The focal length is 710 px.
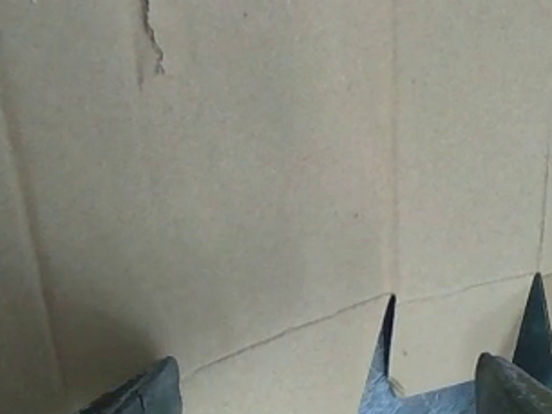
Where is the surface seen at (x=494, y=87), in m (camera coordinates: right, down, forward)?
(0.063, -0.034, 0.204)

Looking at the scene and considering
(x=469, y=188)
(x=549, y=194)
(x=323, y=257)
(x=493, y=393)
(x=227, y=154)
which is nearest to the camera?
(x=493, y=393)

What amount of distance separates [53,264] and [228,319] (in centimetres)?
4.3

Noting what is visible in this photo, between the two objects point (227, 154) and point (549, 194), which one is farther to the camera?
point (549, 194)

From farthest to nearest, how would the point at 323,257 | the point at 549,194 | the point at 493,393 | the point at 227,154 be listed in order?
1. the point at 549,194
2. the point at 323,257
3. the point at 227,154
4. the point at 493,393

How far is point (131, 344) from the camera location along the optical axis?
0.148 metres

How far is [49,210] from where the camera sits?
0.437ft

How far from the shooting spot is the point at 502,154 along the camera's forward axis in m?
0.213

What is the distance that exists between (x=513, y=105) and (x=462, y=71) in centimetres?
2.8

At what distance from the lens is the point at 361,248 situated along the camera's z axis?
18.4 cm

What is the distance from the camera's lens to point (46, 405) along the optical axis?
0.139 metres

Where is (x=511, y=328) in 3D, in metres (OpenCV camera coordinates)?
(0.081, 0.042, 0.237)

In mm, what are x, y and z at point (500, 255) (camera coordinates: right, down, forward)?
(72, 16, 223)

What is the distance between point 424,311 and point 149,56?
0.112 metres

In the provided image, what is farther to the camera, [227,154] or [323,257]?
[323,257]

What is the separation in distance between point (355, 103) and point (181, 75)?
0.154 feet

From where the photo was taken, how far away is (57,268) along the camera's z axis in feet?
0.445

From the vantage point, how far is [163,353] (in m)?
0.153

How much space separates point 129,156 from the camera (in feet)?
0.459

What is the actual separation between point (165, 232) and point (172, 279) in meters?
0.010

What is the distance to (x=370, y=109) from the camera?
0.574 ft

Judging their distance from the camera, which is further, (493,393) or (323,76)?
(323,76)

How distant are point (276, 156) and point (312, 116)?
0.043 feet
